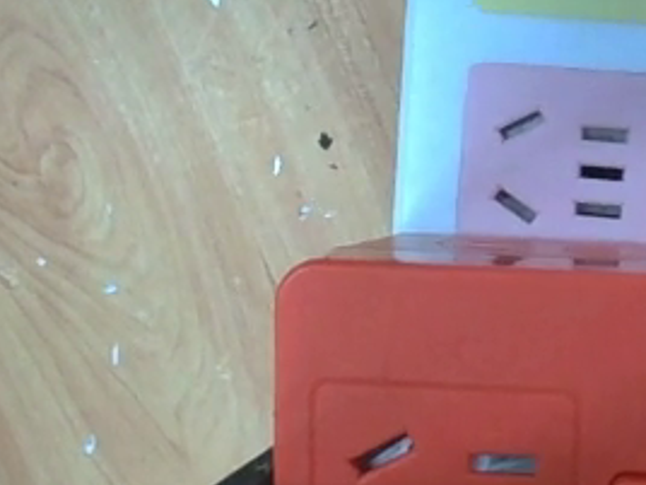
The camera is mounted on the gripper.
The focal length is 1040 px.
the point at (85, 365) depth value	239 millimetres.
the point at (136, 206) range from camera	232 millimetres.
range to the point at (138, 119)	230 millimetres.
